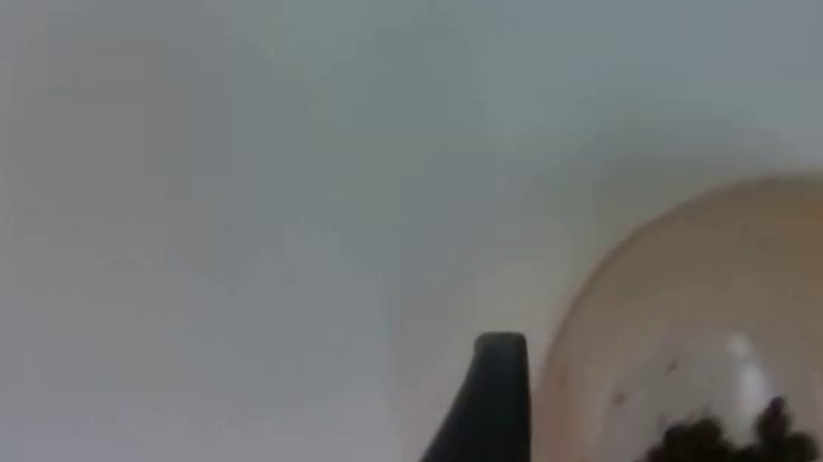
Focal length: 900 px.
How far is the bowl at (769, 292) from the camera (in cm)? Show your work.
Actual size ≈ 8.1 cm
Opposite edges: (738, 185), (738, 445)
Size in the image = 445 - 185 = 260 px
Distance from the camera = focal length × actual size / size in the image = 900 × 8.1 / 260 = 28.0 cm
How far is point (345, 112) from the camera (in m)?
0.280
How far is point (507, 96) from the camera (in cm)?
29.0
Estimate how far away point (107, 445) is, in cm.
25.2
